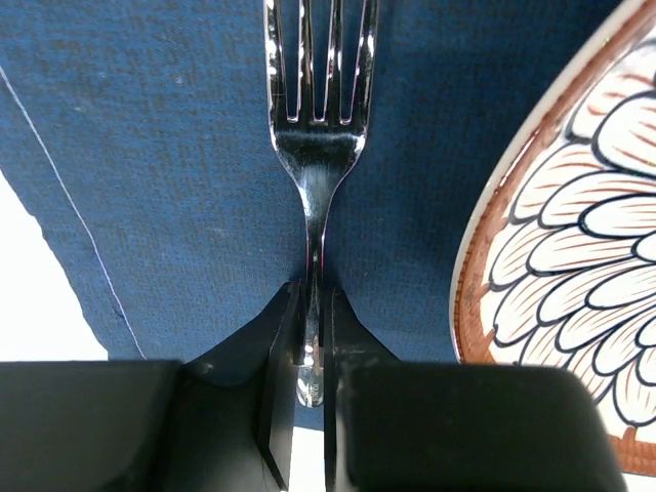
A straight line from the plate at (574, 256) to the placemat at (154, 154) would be 13 centimetres long.
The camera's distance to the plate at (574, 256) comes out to 12 centimetres.
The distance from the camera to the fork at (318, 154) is 11 centimetres.
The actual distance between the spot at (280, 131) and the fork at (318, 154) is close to 1 centimetre.
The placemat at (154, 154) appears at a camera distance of 12 centimetres.
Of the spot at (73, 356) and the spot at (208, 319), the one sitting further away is the spot at (73, 356).
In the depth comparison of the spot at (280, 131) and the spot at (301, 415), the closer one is the spot at (280, 131).
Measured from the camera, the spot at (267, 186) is 13 centimetres away.
